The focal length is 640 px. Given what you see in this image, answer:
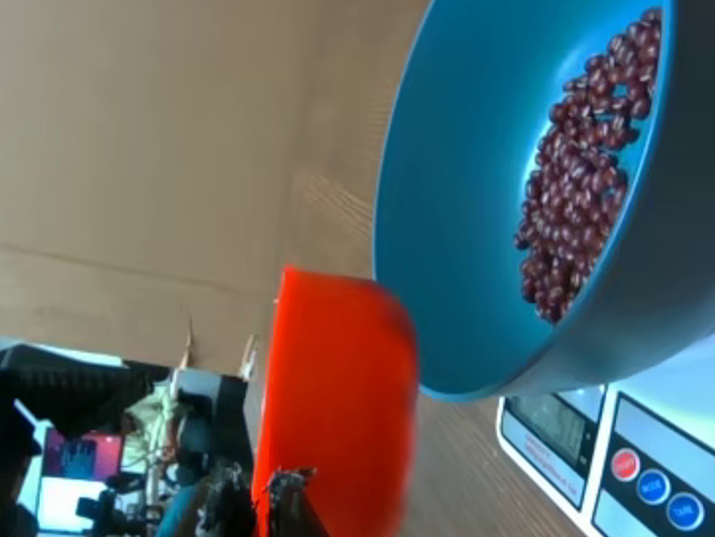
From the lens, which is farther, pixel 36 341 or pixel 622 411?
pixel 36 341

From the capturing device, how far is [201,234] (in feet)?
3.36

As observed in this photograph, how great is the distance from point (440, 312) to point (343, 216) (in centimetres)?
43.8

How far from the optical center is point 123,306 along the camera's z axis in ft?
3.41

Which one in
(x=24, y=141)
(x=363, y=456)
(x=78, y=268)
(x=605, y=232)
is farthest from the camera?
(x=78, y=268)

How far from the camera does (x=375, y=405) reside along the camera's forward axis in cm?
11.6

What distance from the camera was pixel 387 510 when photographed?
0.11 metres

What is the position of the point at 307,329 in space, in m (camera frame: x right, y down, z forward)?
(-0.009, 0.011, 0.118)

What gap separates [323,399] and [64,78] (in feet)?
3.06

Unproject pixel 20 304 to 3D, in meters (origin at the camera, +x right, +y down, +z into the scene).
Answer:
(-0.559, 0.059, 1.001)

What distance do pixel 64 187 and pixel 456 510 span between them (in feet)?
2.65

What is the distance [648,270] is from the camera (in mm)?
154

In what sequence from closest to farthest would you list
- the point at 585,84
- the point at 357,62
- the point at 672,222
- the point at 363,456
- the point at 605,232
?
the point at 363,456
the point at 672,222
the point at 605,232
the point at 585,84
the point at 357,62

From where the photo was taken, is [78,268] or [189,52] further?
[78,268]

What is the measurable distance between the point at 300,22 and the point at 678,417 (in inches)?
33.78

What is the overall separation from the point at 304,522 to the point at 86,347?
3.559 feet

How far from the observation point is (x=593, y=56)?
0.26 meters

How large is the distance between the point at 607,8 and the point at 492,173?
7.8cm

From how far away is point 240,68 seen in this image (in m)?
0.95

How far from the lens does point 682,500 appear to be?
0.22 meters

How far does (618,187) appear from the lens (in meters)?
0.24

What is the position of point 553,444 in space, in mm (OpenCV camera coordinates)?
(83, 76, 288)

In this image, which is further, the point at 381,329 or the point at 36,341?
the point at 36,341
